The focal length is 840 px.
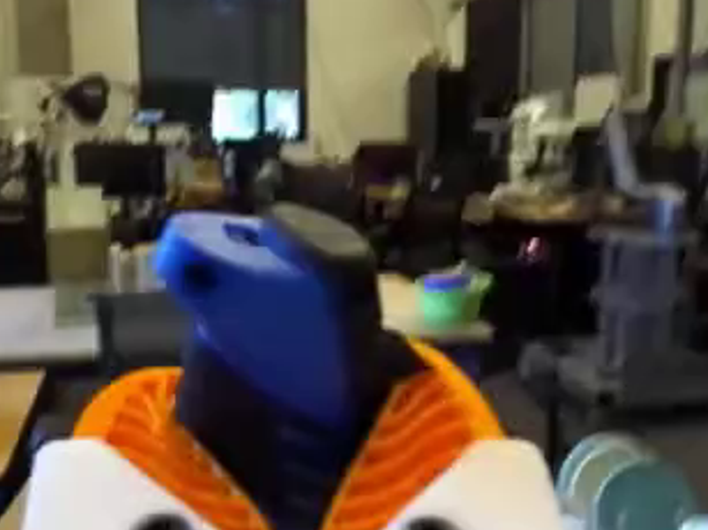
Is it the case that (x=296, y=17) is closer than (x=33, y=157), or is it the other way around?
(x=33, y=157)

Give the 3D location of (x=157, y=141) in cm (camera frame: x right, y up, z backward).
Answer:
(-110.1, 69.1, -467.5)

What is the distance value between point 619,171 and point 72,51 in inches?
153.04

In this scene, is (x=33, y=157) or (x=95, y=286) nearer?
(x=95, y=286)

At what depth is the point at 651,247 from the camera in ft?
12.095

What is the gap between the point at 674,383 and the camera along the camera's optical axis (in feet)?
12.259

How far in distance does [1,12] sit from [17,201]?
1.210 meters

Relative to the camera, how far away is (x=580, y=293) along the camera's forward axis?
430.3 cm

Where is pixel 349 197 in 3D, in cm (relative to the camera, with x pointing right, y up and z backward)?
(-3.6, 40.6, -507.9)

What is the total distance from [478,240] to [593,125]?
0.827 meters

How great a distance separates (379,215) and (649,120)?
150.6cm

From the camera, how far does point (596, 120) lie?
4.545 m

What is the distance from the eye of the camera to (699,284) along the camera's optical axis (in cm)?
420.4

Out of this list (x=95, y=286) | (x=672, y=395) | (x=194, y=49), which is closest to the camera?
(x=95, y=286)

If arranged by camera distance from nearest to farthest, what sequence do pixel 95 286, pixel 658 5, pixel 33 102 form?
pixel 95 286, pixel 33 102, pixel 658 5

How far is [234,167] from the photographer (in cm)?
518.0

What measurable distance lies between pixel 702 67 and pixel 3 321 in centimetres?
453.1

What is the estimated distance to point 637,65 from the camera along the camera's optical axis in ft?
18.339

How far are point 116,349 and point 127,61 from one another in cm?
456.8

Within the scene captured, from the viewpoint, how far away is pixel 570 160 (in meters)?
4.610

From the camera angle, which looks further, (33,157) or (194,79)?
(194,79)

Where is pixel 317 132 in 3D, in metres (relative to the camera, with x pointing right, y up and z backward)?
(-0.286, 0.991, -6.339)

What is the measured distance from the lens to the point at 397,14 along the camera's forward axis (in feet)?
21.112
